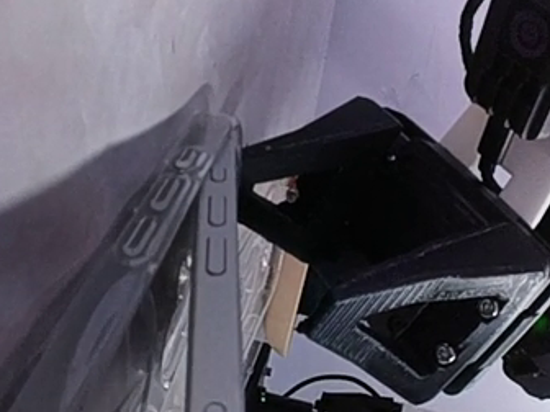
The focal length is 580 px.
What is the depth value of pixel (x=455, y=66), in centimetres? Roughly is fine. Along the camera's viewing axis, pixel (x=455, y=66) is 62 centimetres out.
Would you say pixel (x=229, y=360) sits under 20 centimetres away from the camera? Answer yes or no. Yes.
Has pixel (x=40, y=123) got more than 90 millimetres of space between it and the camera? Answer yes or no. No.
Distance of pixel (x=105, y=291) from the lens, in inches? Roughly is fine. Measured from the camera, pixel (x=105, y=291) is 4 inches away.
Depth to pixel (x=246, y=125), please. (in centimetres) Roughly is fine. From where the picture was taken, pixel (x=246, y=125) is about 21 centimetres away.
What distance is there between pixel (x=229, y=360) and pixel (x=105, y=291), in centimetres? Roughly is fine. The straight-line distance between pixel (x=229, y=360) and pixel (x=105, y=291) is 3 centimetres.
